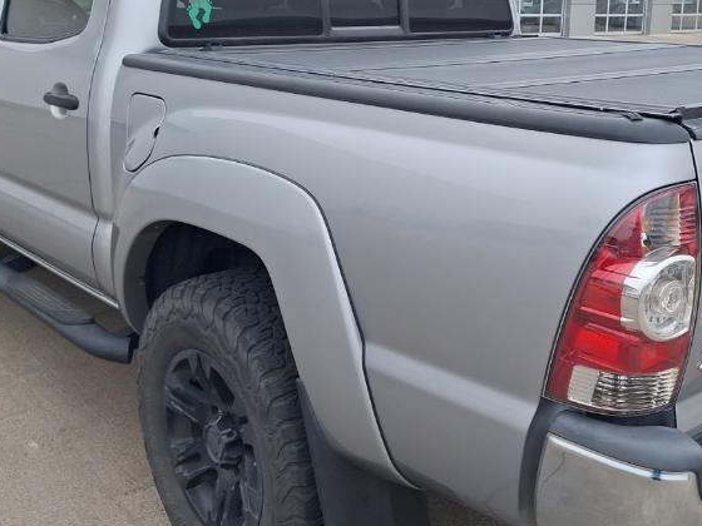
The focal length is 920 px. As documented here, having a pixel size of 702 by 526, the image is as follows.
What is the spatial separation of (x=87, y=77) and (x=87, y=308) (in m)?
2.14

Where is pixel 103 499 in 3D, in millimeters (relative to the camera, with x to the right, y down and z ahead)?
(-809, 774, 3165)

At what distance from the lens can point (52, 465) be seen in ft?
11.1

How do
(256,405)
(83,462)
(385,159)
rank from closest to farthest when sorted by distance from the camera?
(385,159)
(256,405)
(83,462)

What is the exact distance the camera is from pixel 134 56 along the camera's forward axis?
9.36ft

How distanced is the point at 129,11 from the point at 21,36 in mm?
821

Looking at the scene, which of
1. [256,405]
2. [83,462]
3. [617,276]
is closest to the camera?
[617,276]

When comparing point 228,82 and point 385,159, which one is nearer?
point 385,159

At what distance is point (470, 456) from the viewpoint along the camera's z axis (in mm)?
1843

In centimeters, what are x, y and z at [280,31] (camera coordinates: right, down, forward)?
(-26, -84, 336)

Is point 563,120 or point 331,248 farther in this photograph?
point 331,248

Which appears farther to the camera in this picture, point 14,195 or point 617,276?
point 14,195

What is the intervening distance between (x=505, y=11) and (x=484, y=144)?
106 inches

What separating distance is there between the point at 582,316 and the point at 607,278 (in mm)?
84

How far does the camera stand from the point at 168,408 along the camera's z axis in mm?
2756

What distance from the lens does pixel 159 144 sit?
8.66 feet

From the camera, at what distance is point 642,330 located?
5.24ft

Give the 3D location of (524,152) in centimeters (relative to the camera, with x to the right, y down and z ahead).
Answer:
(32, -21, 170)

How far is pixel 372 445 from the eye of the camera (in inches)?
80.9

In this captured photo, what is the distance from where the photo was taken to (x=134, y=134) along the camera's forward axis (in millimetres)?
2784

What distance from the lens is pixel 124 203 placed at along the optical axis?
2.77 metres

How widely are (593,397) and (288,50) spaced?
6.44ft

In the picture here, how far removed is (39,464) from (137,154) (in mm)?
1297
